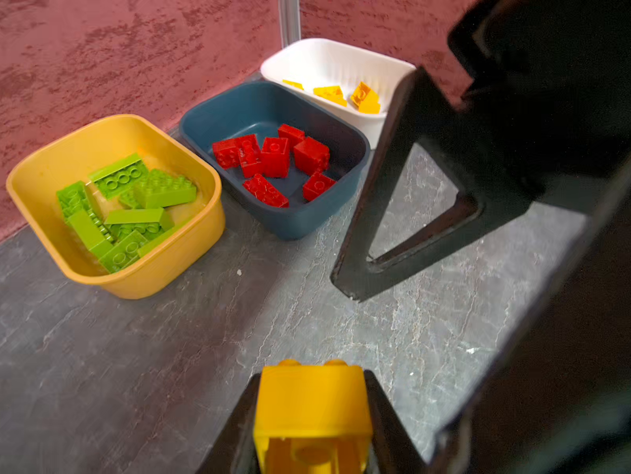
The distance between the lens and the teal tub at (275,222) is 11 inches.
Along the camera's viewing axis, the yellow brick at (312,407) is 3 inches out.
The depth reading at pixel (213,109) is 15 inches.
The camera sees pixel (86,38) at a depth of 13 inches.
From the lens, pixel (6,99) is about 12 inches away.
